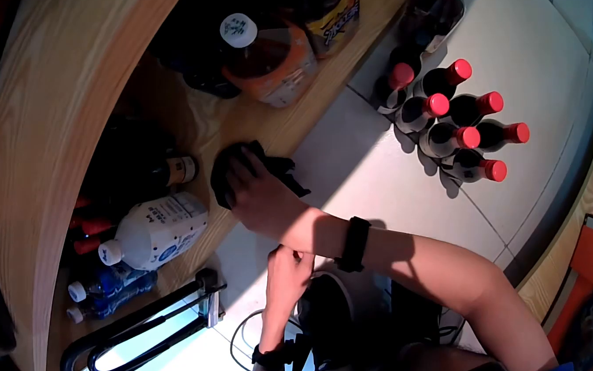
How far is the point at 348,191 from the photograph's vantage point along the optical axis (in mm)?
464

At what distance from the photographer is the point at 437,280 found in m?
0.255

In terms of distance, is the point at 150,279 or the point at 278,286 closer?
the point at 278,286

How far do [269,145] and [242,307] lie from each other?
0.362 metres

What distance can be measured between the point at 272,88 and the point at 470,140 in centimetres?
23.5

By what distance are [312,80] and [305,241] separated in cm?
22.5

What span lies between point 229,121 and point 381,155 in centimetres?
26.2

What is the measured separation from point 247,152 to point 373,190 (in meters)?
0.222

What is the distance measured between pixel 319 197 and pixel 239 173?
15.5cm

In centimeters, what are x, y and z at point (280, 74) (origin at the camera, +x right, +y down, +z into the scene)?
(-1.4, -11.5, 26.4)

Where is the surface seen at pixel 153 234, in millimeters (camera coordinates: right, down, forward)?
(-180, 63, 306)

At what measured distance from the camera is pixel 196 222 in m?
0.392

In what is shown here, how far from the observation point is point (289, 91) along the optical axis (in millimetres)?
325

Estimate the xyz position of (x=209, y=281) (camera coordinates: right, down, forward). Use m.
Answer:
(-0.179, 0.203, 0.526)

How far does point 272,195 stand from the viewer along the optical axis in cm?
33.8

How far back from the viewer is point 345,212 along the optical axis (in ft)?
1.528

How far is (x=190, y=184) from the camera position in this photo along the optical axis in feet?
1.447

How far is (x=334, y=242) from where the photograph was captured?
0.311 metres

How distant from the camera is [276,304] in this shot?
37.5cm
